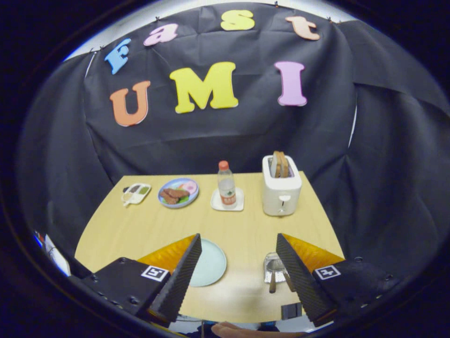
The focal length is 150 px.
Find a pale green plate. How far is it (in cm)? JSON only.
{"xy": [211, 264], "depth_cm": 37.6}
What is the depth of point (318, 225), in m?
0.47
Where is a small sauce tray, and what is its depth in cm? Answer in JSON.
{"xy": [136, 193], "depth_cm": 65.0}
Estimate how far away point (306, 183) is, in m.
0.68
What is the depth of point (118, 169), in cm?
86.2
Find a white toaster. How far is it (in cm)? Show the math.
Location: (281, 190)
Edge pixels: (264, 185), (301, 185)
Span in the image = 301 - 264 = 37 px
Physical span ≈ 11.5 cm
Distance from the camera = focal length × physical span / span in the image = 150 × 11.5 / 37 = 46.6 cm
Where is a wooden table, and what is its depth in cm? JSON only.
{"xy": [245, 225], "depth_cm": 51.7}
